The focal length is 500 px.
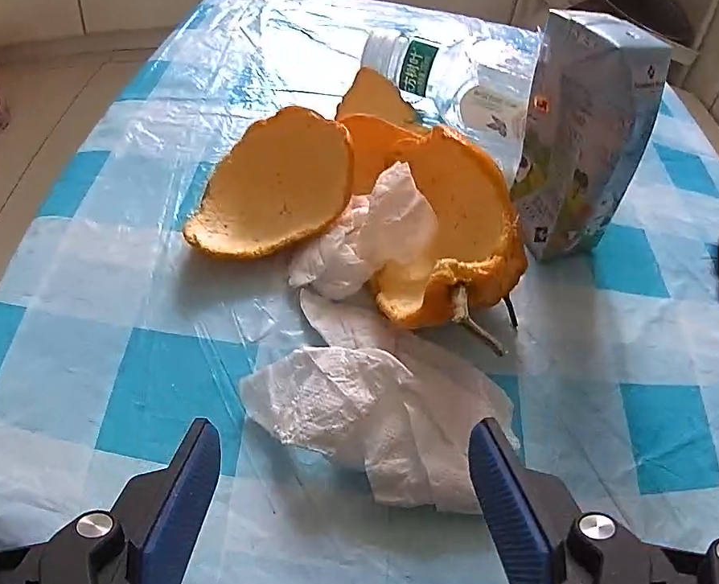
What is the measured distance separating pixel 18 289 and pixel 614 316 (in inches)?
11.69

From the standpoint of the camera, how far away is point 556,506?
82mm

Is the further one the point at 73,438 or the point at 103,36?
the point at 103,36

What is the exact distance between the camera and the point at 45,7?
0.958 meters

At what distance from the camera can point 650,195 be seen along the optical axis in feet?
0.994

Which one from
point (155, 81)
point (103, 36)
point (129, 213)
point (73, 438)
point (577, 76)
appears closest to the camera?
point (73, 438)

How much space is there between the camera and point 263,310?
0.210 metres

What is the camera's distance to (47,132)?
35.91 inches

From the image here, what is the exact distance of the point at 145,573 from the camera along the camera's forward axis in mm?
64

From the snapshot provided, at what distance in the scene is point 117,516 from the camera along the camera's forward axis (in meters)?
0.075

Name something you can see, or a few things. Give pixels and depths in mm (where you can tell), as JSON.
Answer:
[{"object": "table", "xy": [707, 423], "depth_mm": 198}, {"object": "clear plastic bottle", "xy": [429, 71]}, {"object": "upright light-blue drink carton", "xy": [586, 133], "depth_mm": 196}, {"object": "crumpled white paper towel", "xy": [385, 423], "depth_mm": 163}]

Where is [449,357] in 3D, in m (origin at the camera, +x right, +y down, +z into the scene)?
(0.037, 0.027, 0.200)

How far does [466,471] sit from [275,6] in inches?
16.41

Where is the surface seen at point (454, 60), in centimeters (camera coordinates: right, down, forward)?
(6.1, -14.5, 28.4)

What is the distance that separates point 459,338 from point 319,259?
70 millimetres

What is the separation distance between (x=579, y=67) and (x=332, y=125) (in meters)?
0.117

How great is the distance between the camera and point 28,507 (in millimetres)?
139

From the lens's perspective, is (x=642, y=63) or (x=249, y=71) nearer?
(x=642, y=63)
